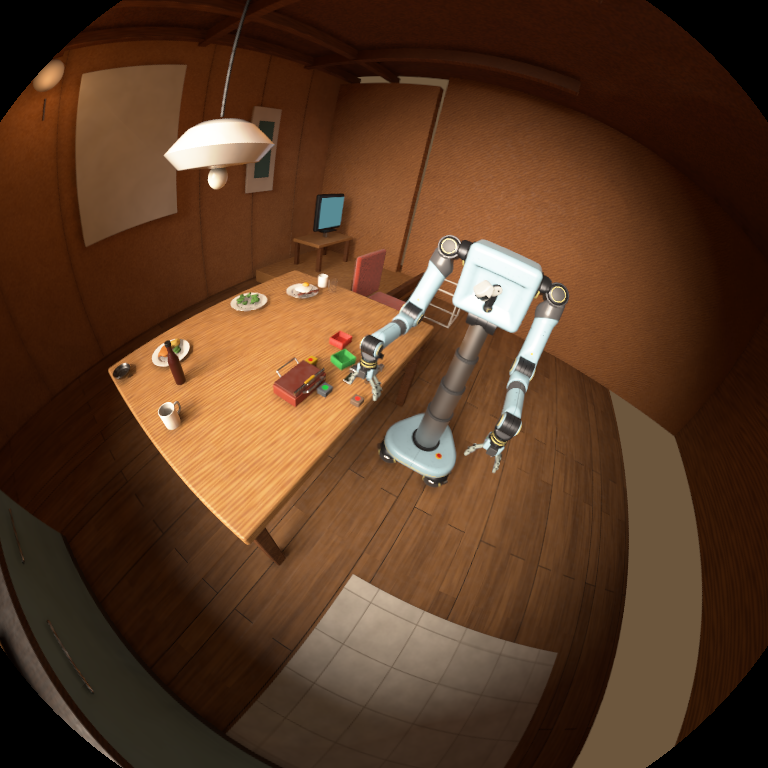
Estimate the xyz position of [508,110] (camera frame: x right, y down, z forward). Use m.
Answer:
(1.562, -3.431, 2.051)

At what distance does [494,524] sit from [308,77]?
18.093 ft

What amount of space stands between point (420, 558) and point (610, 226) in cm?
409.8

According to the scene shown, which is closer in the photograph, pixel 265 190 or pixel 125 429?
pixel 125 429

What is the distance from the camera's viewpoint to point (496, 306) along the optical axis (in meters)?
1.063

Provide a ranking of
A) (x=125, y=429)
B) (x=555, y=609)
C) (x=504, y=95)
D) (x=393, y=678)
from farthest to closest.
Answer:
(x=504, y=95) → (x=125, y=429) → (x=555, y=609) → (x=393, y=678)

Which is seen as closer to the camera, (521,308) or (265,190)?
(521,308)

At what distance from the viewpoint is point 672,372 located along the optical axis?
2633mm

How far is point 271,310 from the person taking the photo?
169.0 centimetres

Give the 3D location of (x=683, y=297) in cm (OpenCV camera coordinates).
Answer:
(406.0, -117.3, 208.4)

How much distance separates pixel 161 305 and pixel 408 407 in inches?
120.60

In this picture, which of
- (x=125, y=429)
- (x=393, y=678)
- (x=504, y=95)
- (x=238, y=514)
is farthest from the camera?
(x=504, y=95)

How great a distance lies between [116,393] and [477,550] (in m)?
3.274

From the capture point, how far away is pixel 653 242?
2.036 meters

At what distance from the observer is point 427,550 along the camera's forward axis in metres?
1.522

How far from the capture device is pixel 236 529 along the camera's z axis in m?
0.749

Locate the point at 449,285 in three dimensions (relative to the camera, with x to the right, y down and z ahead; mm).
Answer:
(984, -1480, 3956)

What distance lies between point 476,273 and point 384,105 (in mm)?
3851

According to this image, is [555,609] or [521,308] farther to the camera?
[555,609]

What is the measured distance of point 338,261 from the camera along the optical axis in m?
4.113

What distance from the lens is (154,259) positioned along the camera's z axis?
212.2 centimetres

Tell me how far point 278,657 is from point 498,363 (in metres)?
3.431

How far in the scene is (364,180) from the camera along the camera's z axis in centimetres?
345.5
